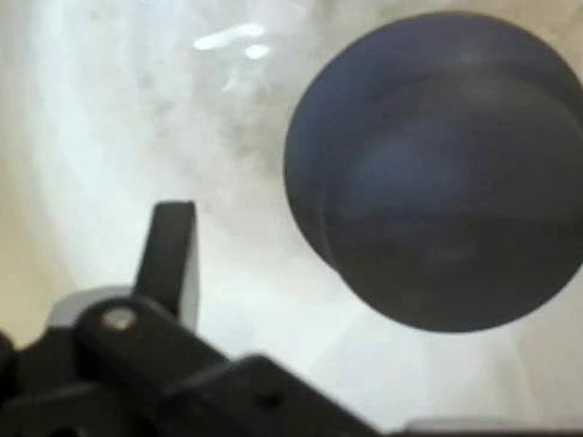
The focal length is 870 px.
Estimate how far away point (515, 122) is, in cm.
15.9
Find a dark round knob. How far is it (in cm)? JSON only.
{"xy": [459, 198], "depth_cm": 16.1}
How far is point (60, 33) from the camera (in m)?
0.270
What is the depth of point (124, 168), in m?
0.289
